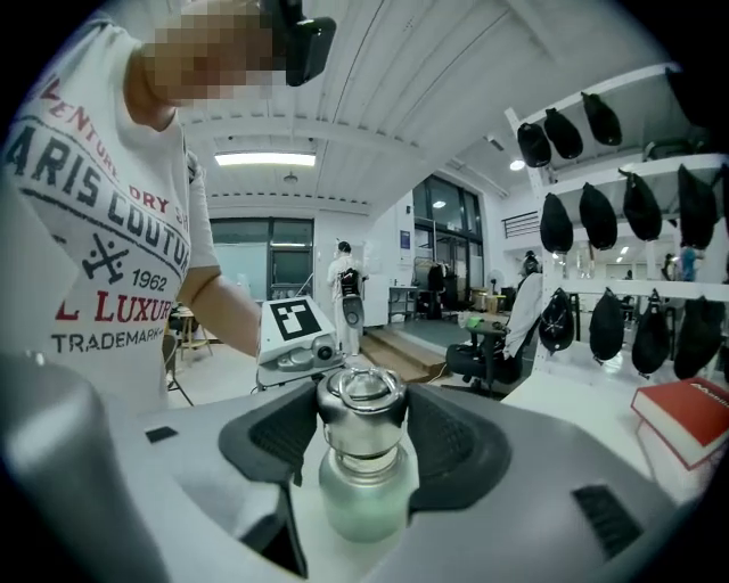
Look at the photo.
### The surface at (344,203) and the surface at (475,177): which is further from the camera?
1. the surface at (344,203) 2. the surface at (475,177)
2. the surface at (475,177)

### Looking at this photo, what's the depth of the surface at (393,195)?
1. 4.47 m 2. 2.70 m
2. 2.70 m

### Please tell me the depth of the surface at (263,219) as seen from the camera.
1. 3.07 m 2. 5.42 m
1. 3.07 m

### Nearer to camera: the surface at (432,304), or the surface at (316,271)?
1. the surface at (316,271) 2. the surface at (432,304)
1. the surface at (316,271)

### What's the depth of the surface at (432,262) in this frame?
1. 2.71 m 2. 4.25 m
2. 4.25 m

